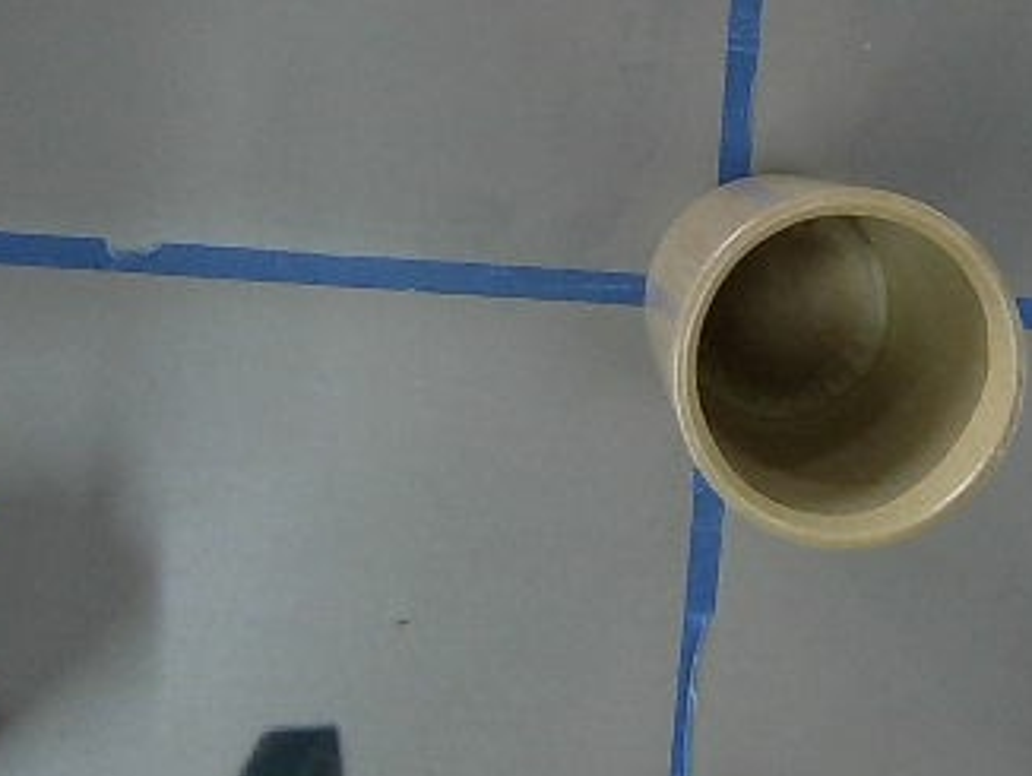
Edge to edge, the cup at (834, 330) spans 0.084 m.
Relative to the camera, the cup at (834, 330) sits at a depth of 0.450 m.
